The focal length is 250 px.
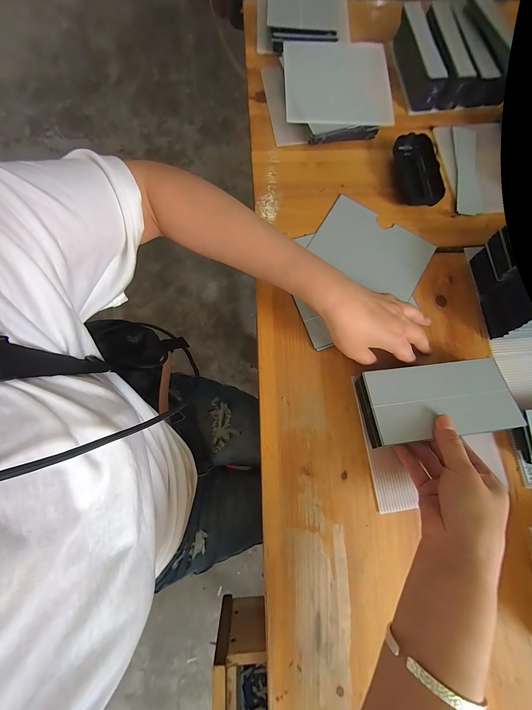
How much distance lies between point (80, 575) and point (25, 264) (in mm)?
216

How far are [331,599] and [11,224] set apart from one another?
1.420 ft

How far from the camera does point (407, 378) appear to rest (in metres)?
0.282

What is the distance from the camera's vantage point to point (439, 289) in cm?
34.8

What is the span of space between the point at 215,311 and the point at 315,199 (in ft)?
2.809

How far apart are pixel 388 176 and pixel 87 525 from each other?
54.0cm

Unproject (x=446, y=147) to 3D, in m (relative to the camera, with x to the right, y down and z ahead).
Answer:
(0.280, -0.322, 0.391)

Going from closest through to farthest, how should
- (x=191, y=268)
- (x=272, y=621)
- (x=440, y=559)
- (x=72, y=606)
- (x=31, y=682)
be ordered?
(x=31, y=682)
(x=72, y=606)
(x=440, y=559)
(x=272, y=621)
(x=191, y=268)

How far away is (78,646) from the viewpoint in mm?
156

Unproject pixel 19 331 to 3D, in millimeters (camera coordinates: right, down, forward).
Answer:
(-188, -18, 192)

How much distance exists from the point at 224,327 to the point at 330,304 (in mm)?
949

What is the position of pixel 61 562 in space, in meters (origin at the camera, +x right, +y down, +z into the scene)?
(-0.130, 0.132, 0.160)

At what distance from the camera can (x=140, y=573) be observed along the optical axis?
202 millimetres

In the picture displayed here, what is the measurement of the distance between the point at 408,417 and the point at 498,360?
0.176m

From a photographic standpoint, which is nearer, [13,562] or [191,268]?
[13,562]

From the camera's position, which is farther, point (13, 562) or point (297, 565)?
point (297, 565)

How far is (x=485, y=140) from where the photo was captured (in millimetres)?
396

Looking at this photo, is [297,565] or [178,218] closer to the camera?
[178,218]

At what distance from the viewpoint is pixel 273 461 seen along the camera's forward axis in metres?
0.297

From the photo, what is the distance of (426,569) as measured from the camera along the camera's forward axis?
0.208m

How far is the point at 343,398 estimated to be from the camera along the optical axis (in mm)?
311

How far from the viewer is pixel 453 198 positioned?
1.223 feet

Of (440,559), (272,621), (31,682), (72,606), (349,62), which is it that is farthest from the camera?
(349,62)
